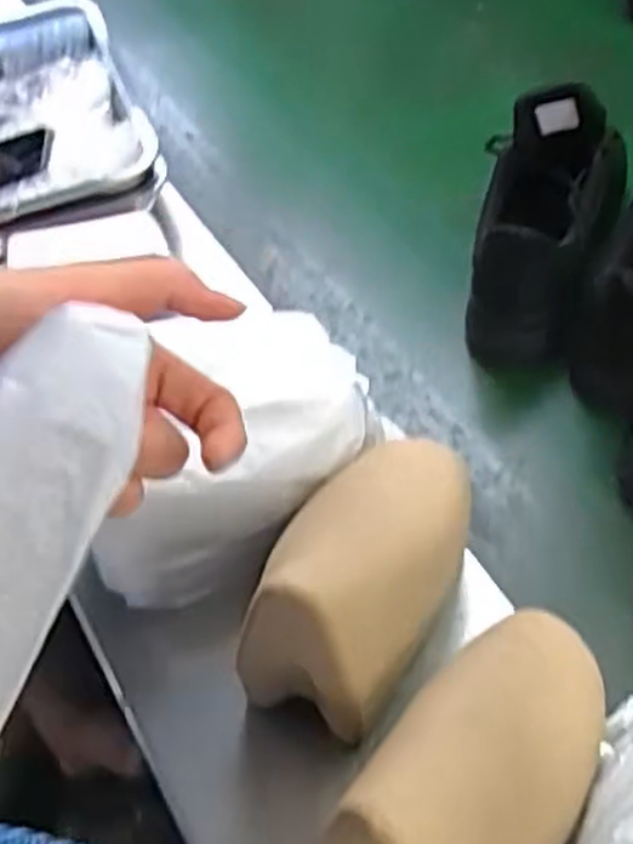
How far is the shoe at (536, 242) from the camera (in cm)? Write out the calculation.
Opposite edges: (566, 83), (529, 368)
Physical size across the line of sight ≈ 23.2 cm
Size in pixels = √((566 − 529)² + (368 − 83)²) = 287 px
Focal length ≈ 870 px
Depth = focal length × physical size / size in pixels = 870 × 23.2 / 287 = 70.3 cm
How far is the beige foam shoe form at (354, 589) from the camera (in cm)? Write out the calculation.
Opposite edges: (423, 439), (274, 704)
Physical size across the line of sight ≈ 17.8 cm
Size in pixels = √((423 − 274)² + (704 − 439)²) = 304 px
Depth = focal length × physical size / size in pixels = 870 × 17.8 / 304 = 50.9 cm
